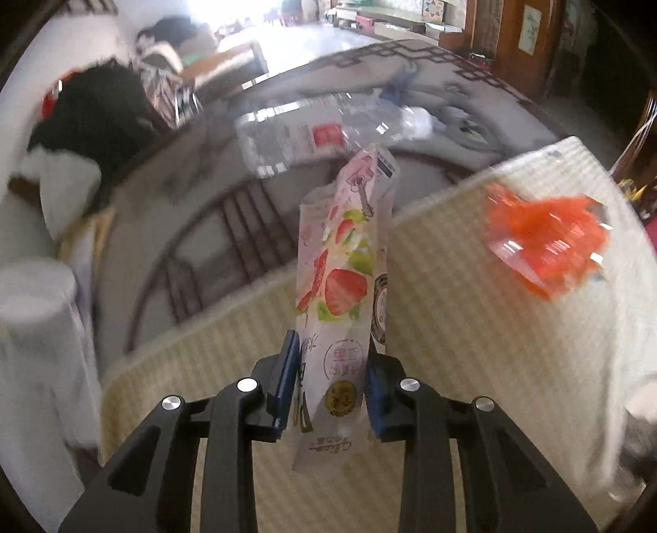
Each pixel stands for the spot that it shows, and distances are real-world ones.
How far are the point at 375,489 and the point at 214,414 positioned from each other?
13.6cm

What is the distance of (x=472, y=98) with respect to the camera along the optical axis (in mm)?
240

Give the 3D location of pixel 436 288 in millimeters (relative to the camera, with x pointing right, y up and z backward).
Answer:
(75, -9, -165)

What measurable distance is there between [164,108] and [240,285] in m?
1.07

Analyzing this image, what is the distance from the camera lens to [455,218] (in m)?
0.18

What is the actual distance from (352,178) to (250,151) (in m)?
0.12

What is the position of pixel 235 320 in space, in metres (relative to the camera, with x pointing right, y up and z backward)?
(-0.070, -0.034, -0.180)

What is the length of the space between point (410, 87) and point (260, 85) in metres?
0.24

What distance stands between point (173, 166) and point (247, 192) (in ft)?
0.51

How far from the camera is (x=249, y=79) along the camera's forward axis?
125.9cm

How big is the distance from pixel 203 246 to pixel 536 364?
0.973ft

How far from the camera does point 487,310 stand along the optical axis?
15.3 centimetres

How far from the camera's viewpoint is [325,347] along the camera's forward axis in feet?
0.32

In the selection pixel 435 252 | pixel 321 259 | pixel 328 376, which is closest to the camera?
pixel 328 376

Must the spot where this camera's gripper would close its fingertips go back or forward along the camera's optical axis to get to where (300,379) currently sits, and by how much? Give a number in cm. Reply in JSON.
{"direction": "back", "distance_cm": 3.0}

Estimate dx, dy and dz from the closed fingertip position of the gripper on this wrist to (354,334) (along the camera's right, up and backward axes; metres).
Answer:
(0.010, 0.012, 0.032)

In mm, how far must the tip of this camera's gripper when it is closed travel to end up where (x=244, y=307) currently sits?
83

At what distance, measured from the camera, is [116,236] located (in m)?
0.25

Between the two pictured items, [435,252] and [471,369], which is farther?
[435,252]

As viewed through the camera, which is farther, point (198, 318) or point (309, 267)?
point (198, 318)

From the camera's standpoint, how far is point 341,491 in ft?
0.41

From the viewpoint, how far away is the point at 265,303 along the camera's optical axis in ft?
0.59

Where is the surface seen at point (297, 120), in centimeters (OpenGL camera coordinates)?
(-2.5, 12.5, -17.3)

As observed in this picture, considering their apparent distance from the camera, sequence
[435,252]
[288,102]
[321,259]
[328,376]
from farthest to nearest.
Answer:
1. [288,102]
2. [435,252]
3. [321,259]
4. [328,376]

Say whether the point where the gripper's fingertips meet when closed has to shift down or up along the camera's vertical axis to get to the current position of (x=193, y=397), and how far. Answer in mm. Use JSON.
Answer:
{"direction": "down", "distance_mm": 61}

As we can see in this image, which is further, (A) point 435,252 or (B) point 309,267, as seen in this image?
(A) point 435,252

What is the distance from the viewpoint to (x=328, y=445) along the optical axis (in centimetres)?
9.0
